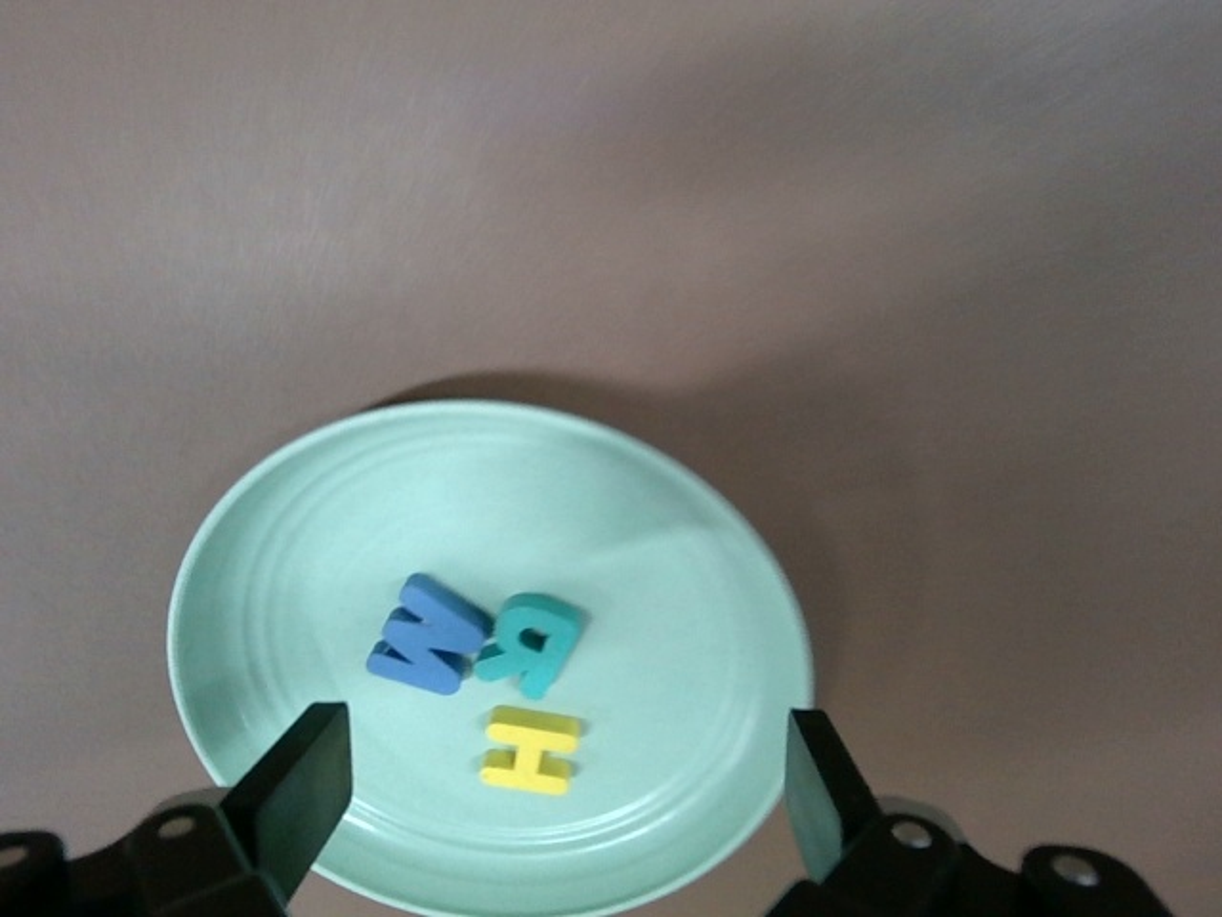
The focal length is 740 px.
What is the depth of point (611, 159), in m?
0.197
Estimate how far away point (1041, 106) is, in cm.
19.0
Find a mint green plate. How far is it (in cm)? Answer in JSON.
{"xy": [499, 497], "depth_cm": 22.8}
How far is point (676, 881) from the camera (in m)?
0.255
